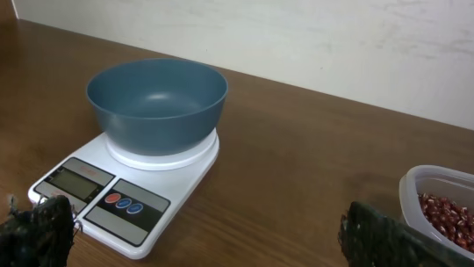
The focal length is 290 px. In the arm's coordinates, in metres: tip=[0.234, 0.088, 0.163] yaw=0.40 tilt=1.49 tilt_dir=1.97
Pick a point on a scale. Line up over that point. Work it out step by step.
Scale: pixel (127, 189)
Going straight down, the gripper lands: below the image
Error right in the image ≈ -0.082 m
Error up in the image ≈ 0.157 m
Image right, in the arm's axes = (cos(yaw), sin(yaw)) = (cos(0.40), sin(0.40)) = (0.921, 0.389)
Image up, in the arm's axes = (-sin(yaw), cos(yaw)) = (-0.389, 0.921)
Move = error right × image right + error up × image up = -0.082 × (0.921, 0.389) + 0.157 × (-0.389, 0.921) = (-0.137, 0.113) m
Goal = tip + move = (0.234, 0.088) + (-0.137, 0.113) = (0.097, 0.201) m
Length of the move = √((-0.137)² + 0.113²) = 0.178 m
Already lined up (within 0.02 m)? 0.178 ≥ 0.02, so no
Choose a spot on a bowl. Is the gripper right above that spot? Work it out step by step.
Bowl: pixel (156, 97)
Going straight down, the gripper lands: below the image
Error right in the image ≈ -0.078 m
Error up in the image ≈ 0.312 m
Image right, in the arm's axes = (cos(yaw), sin(yaw)) = (cos(0.40), sin(0.40)) = (0.921, 0.389)
Image up, in the arm's axes = (-sin(yaw), cos(yaw)) = (-0.389, 0.921)
Move = error right × image right + error up × image up = -0.078 × (0.921, 0.389) + 0.312 × (-0.389, 0.921) = (-0.193, 0.257) m
Goal = tip + move = (0.234, 0.088) + (-0.193, 0.257) = (0.041, 0.345) m
Length of the move = √((-0.193)² + 0.257²) = 0.321 m
Lined up (within 0.02 m)? 0.321 ≥ 0.02, so no
